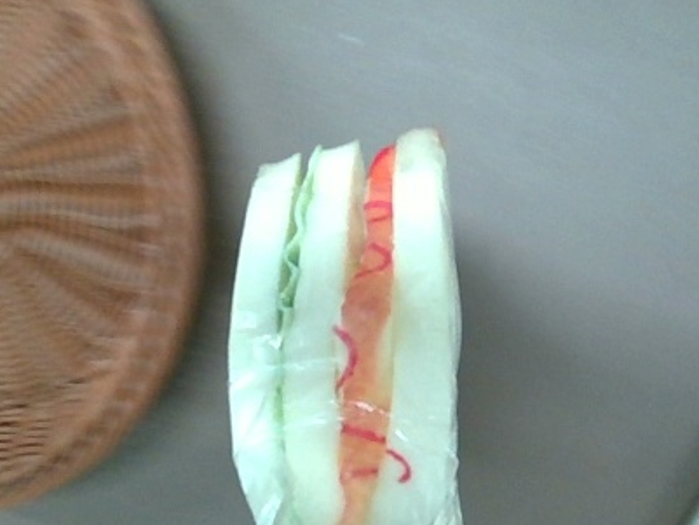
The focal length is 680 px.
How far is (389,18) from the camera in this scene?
12.17 inches

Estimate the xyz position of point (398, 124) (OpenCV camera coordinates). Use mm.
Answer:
(23, -62, 314)

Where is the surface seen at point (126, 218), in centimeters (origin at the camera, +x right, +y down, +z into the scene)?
(-10.5, -2.0, 32.9)

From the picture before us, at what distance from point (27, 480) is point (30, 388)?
2.25 inches

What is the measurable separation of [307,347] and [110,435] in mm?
197

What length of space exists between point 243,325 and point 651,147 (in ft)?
0.75

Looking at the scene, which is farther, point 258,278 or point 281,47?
point 281,47

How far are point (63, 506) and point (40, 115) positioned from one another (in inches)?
8.15

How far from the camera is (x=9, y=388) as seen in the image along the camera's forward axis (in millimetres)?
354

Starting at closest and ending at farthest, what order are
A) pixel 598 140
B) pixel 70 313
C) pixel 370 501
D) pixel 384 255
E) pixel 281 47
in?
pixel 370 501 < pixel 384 255 < pixel 598 140 < pixel 281 47 < pixel 70 313

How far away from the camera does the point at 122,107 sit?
1.056 ft

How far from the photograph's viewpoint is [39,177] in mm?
335

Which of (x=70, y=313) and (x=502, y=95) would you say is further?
(x=70, y=313)

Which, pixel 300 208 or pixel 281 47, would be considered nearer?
pixel 300 208

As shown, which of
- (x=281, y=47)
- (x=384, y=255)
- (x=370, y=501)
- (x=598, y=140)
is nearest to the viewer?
(x=370, y=501)

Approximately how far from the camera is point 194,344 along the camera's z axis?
344mm

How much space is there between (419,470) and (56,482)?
0.24 meters

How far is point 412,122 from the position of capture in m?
0.31

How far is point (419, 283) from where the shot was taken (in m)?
0.14

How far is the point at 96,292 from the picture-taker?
33.7 centimetres

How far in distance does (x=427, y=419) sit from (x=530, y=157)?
8.11 inches

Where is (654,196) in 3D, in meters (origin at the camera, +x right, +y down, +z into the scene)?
(0.137, -0.030, 0.297)

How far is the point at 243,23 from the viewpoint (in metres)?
0.32
